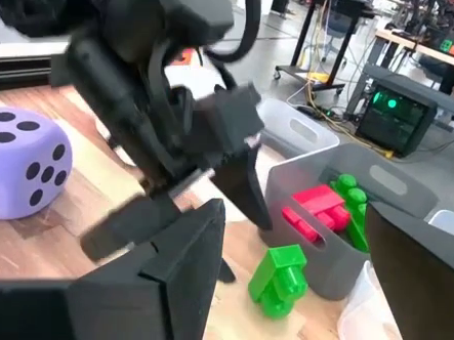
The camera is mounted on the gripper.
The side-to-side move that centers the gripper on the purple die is 0.23m to the left.
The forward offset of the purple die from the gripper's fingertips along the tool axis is 0.17m.
